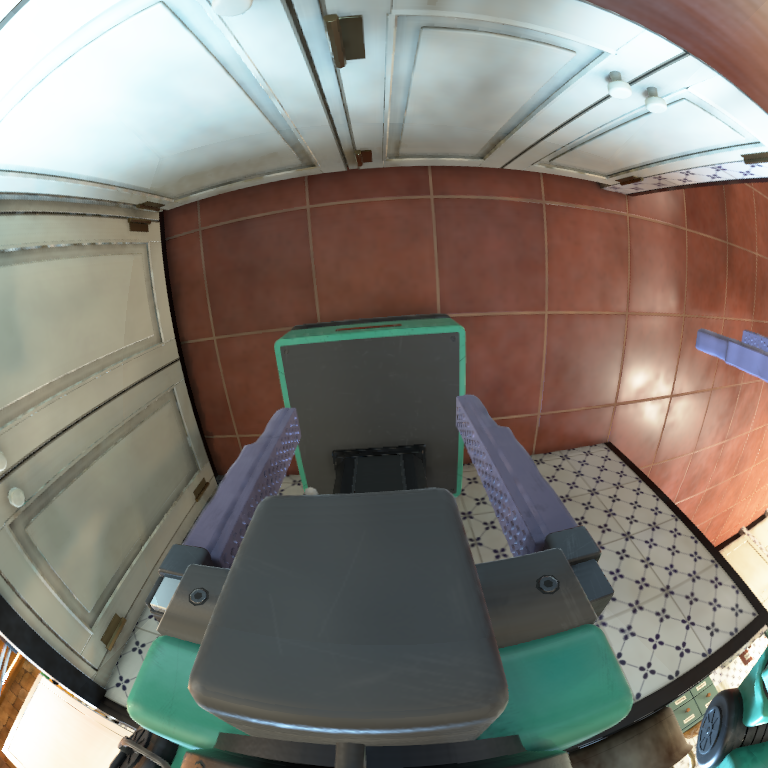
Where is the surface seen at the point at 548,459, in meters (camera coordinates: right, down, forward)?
(0.554, 0.254, 1.007)

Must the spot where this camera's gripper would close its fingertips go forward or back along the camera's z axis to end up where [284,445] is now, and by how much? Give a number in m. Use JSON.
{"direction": "back", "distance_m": 0.027}

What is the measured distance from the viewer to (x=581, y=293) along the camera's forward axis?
85.8cm

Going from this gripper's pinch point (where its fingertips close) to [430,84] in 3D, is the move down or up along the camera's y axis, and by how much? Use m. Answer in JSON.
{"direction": "up", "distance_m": 0.407}

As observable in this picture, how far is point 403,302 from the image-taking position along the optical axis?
870mm

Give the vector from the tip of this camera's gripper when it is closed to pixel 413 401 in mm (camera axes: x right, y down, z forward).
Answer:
(66, 21, 538)

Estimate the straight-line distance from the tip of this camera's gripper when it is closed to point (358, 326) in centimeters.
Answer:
56.4

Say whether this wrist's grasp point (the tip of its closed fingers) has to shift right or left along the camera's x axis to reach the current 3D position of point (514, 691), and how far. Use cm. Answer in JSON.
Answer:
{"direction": "right", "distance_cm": 2.2}

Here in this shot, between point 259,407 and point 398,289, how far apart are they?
0.54 meters

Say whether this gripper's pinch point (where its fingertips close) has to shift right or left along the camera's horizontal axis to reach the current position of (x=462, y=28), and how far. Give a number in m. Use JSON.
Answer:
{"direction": "right", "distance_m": 0.082}

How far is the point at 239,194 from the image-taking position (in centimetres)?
75.2

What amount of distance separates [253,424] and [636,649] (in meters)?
1.16

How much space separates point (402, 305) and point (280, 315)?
33.6 centimetres

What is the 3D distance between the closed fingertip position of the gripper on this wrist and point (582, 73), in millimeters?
459

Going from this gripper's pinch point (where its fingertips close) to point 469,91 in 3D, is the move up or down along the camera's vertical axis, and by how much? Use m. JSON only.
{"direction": "up", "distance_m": 0.417}

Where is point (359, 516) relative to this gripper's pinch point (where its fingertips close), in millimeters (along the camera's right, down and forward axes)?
(0, 2, -124)

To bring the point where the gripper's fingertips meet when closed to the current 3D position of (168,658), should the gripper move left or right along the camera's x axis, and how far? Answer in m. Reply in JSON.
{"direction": "left", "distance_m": 0.033}

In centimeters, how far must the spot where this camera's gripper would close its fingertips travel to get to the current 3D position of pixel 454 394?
55.6

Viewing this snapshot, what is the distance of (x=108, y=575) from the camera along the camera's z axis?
436mm

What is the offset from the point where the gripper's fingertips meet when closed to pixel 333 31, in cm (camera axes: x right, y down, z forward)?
(-4.2, -33.8, 0.9)
